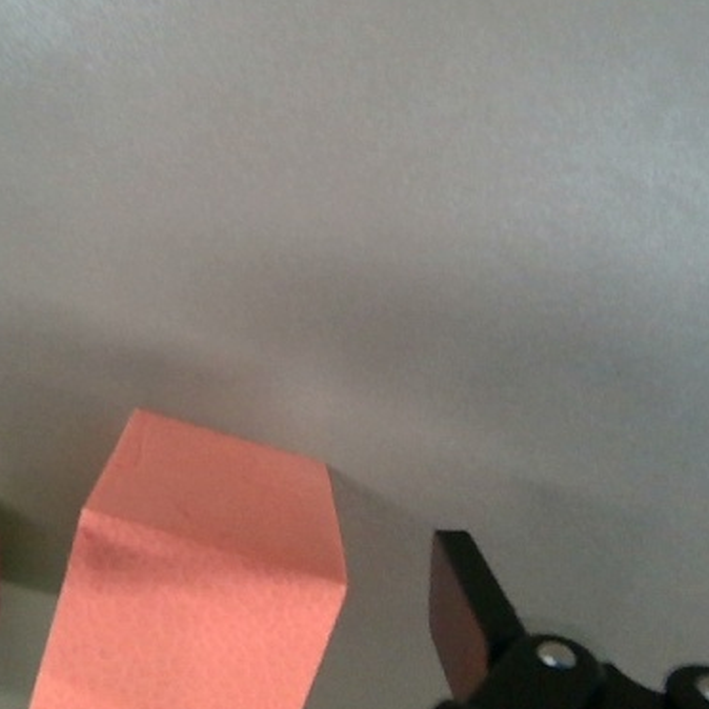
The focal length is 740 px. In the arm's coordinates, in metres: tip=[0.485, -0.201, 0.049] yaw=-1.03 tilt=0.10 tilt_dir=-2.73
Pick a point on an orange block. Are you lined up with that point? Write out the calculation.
Orange block: at (202, 595)
Going straight down, the gripper lands at: (215, 567)
Error right in the image ≈ -0.003 m
Error up in the image ≈ -0.004 m
Image right, in the arm's axes = (cos(yaw), sin(yaw)) = (cos(-1.03), sin(-1.03)) = (0.515, -0.857)
Image up, in the arm's axes = (-sin(yaw), cos(yaw)) = (0.857, 0.515)
Move = error right × image right + error up × image up = -0.003 × (0.515, -0.857) + (-0.004) × (0.857, 0.515) = (-0.005, 0.001) m
Goal = tip + move = (0.485, -0.201) + (-0.005, 0.001) = (0.480, -0.200) m
Length of the move = √((-0.005)² + 0.001²) = 0.005 m
Lined up (within 0.02 m)? 0.005 < 0.02, so yes
